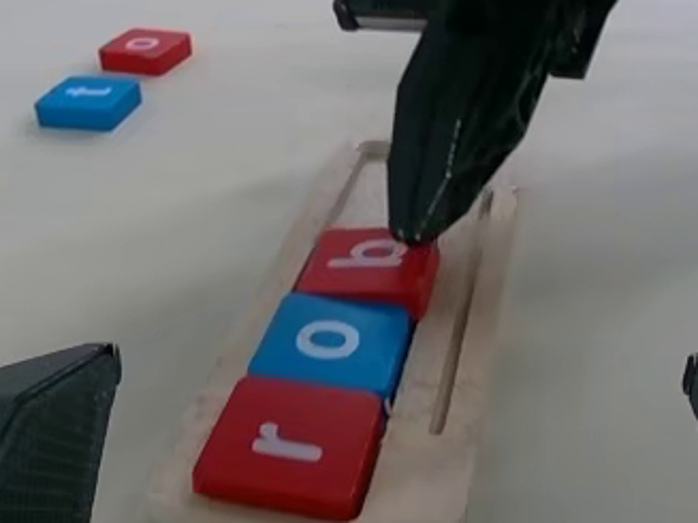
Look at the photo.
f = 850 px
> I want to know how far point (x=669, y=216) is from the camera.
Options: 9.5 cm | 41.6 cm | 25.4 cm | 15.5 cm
25.4 cm
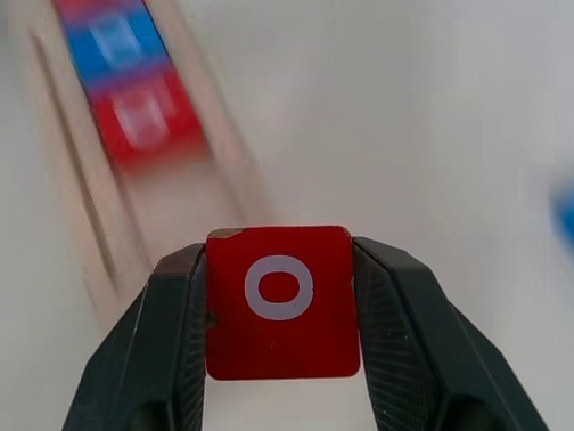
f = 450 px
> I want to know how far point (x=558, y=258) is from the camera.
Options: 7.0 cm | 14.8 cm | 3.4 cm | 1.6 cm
14.8 cm
